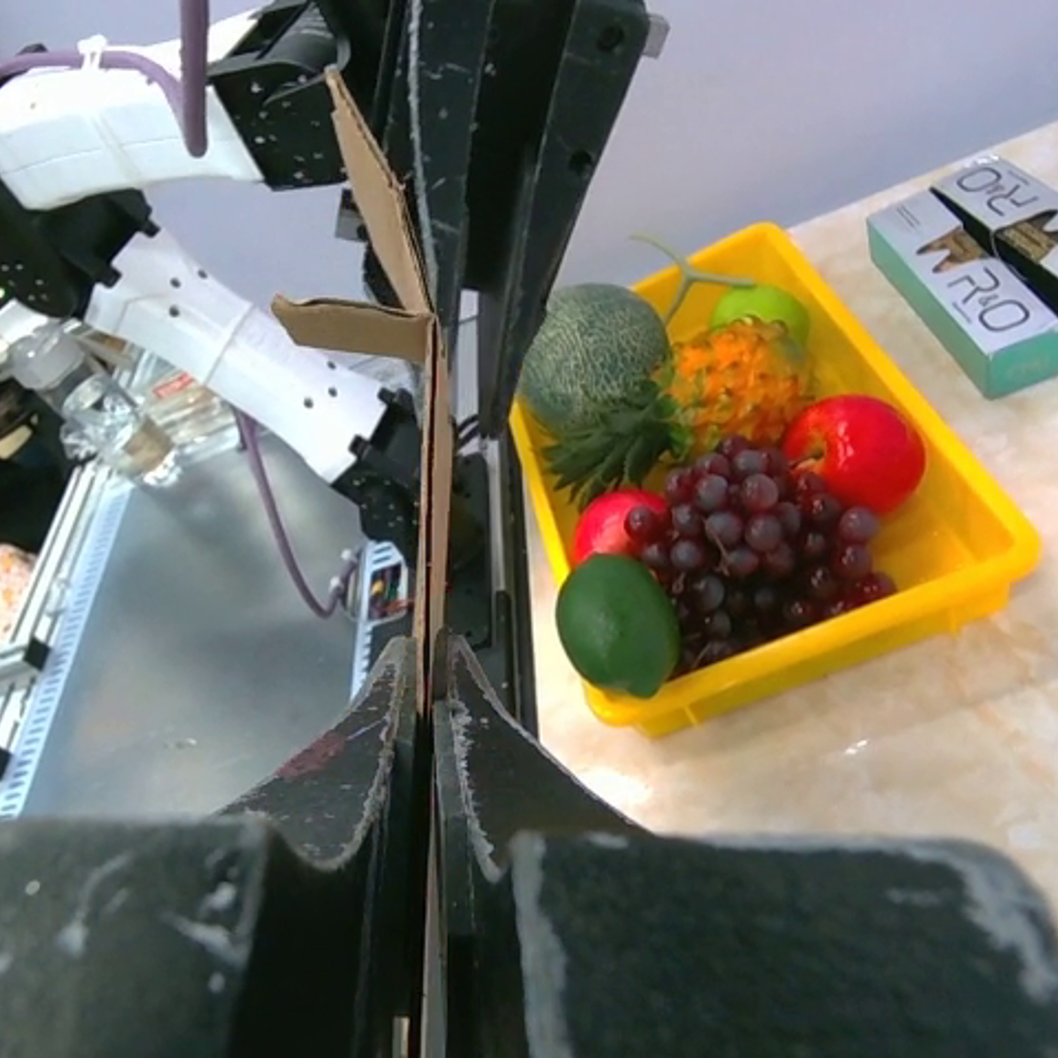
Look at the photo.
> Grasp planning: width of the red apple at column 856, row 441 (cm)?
Looks like 7.6 centimeters.
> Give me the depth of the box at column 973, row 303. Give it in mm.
It's 563 millimeters away.
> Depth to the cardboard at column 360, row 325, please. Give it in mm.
The cardboard at column 360, row 325 sits about 163 millimeters away.
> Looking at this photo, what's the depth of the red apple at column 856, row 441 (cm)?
It's roughly 49.2 centimeters from the lens.
